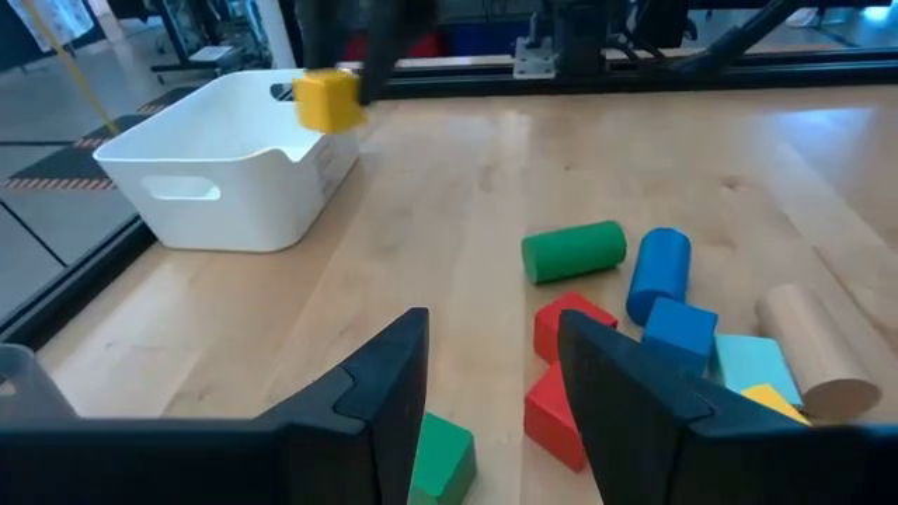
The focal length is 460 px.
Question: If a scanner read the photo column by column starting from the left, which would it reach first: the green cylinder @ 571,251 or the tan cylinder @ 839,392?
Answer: the green cylinder

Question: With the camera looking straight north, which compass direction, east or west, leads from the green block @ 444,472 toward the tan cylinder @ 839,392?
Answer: east

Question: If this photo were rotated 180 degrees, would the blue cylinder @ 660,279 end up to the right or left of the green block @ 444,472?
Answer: left

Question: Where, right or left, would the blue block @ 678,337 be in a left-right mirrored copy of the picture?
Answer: left

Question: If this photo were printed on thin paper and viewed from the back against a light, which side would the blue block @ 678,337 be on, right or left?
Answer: left

